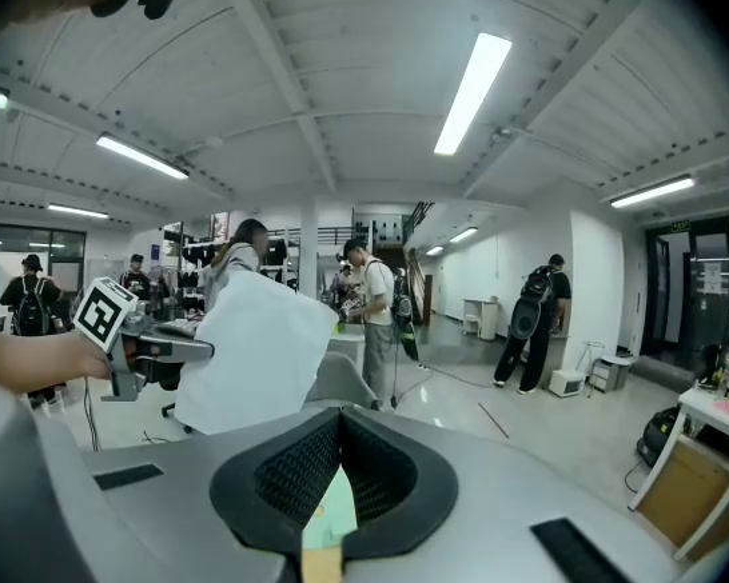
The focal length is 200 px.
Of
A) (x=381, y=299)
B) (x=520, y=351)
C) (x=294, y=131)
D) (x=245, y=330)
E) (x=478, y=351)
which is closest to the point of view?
(x=245, y=330)

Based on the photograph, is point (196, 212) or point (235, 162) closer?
point (235, 162)

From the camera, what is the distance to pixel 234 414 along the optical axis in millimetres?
238

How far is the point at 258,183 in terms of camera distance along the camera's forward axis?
287.5 centimetres

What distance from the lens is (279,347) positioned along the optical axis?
0.938 feet

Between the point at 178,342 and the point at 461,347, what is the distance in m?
3.541

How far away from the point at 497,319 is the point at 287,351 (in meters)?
4.400

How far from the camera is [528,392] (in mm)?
1982

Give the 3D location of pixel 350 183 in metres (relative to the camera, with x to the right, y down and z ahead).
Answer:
(-0.200, -1.717, 3.015)

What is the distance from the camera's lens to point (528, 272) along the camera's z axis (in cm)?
289.5

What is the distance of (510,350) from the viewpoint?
2148 mm

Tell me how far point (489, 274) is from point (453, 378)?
2.655 meters

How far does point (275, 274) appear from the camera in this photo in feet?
8.693

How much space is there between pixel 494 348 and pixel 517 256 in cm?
166.3

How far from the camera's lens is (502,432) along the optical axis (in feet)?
4.529

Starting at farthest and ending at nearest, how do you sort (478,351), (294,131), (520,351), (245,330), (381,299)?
(478,351)
(520,351)
(294,131)
(381,299)
(245,330)

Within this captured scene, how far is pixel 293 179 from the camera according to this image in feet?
9.432

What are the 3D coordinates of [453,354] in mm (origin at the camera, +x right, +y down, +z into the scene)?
(1472, 1010, 3108)

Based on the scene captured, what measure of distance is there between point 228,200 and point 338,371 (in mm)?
3553

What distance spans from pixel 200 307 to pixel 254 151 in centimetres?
241.2

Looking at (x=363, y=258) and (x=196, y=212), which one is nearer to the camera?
(x=363, y=258)

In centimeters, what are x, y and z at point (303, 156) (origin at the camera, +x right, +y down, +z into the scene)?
(-75.7, -177.6, 232.1)
